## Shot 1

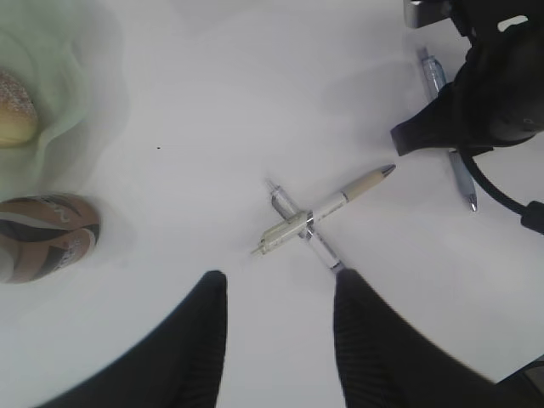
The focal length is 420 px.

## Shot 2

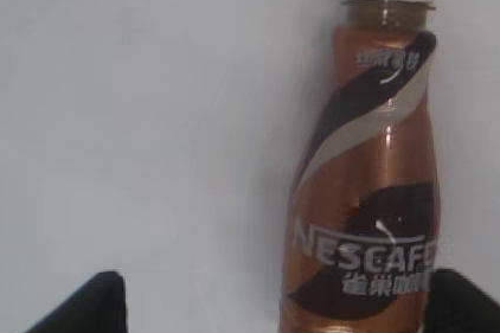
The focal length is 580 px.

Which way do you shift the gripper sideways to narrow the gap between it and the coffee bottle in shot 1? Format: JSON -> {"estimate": "left"}
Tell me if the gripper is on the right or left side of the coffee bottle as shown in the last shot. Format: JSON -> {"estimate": "left"}
